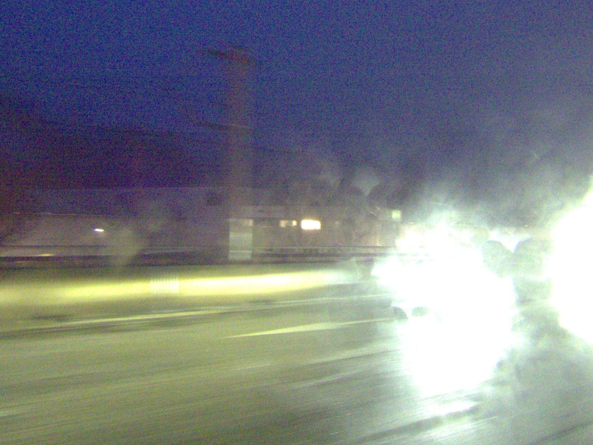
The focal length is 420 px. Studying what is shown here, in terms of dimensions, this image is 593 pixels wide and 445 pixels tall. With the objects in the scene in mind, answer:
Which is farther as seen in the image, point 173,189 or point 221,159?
point 173,189

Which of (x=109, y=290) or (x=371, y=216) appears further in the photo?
(x=371, y=216)

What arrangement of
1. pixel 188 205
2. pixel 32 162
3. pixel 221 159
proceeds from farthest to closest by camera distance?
pixel 188 205 > pixel 32 162 > pixel 221 159

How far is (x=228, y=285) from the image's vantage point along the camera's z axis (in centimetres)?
802

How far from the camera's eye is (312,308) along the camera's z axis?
28.4ft

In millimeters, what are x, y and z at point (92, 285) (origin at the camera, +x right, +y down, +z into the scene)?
(-3330, 984, 6910)

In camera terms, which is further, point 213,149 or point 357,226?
point 357,226

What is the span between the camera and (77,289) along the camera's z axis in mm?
6783

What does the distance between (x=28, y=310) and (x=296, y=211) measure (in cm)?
5471

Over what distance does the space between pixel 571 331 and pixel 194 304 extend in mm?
6375

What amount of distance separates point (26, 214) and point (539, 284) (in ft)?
104

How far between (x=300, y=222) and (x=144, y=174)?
42.0 m

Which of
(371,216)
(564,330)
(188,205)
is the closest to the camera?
(564,330)

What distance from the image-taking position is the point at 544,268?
8589 mm

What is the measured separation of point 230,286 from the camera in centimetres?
805

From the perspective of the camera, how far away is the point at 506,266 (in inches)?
313

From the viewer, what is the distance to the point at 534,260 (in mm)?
8304

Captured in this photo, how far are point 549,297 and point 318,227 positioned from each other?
49436mm

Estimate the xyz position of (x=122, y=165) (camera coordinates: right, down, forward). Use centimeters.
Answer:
(-758, -240, 1859)

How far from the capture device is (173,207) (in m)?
74.9

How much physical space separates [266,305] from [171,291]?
1820 mm

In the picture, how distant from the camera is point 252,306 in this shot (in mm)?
8070

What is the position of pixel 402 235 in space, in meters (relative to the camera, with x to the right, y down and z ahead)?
(16.03, 1.81, 61.94)
